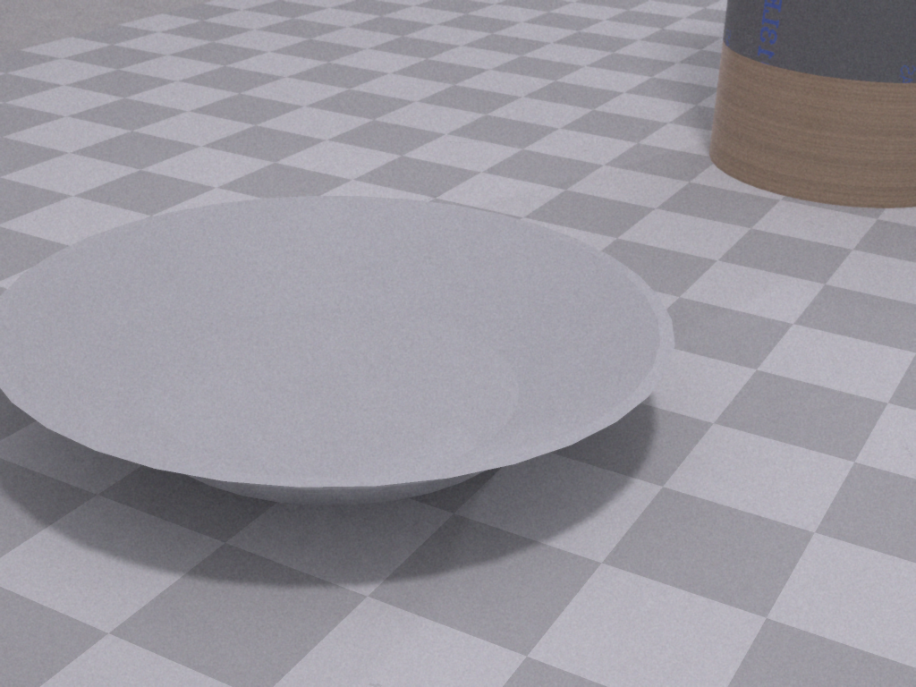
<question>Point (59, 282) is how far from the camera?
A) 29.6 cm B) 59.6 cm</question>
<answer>A</answer>
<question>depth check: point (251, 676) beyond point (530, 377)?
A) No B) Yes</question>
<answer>A</answer>
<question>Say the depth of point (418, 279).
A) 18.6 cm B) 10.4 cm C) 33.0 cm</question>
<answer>C</answer>
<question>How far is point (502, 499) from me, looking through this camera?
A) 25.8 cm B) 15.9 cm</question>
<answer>A</answer>
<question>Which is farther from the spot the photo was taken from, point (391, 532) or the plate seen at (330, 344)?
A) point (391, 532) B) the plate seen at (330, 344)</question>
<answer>B</answer>
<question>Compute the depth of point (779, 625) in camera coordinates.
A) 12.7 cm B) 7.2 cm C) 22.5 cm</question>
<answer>C</answer>
